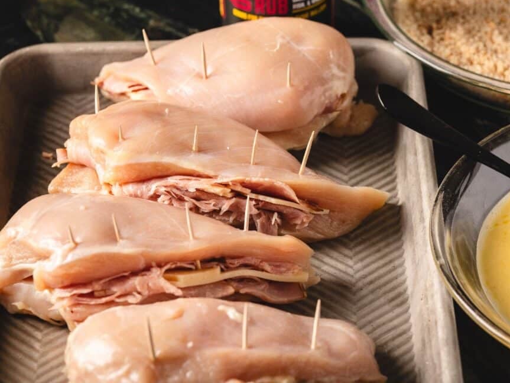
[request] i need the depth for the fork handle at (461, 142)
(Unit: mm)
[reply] 697 mm
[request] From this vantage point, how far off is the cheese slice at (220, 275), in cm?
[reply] 64.6 cm
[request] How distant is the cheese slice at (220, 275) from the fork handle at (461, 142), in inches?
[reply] 5.7 in
